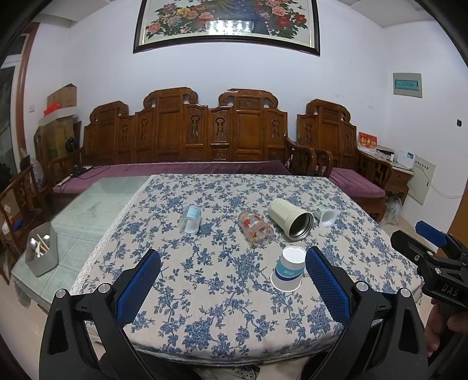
Q: If the small white plastic cup at <189, 223> slid into the paper cup at <286, 275>, which way would the paper cup at <286, 275> get knocked from the camera's view, left or right?
A: right
Q: A tight bounding box around the paper cup at <286, 275> must grow to also include the small white plastic cup at <189, 223>. Which side edge has to be pushed outward, the left or right one?
A: left
Q: Compared with the small white plastic cup at <189, 223>, does the paper cup at <286, 275> need the focus ring turned more toward infinity?
A: no
Q: A rangefinder aimed at the paper cup at <286, 275> accidentally measured the small white plastic cup at <189, 223> instead. Is the resulting reading for the paper cup at <286, 275> too high or too low?
A: too high
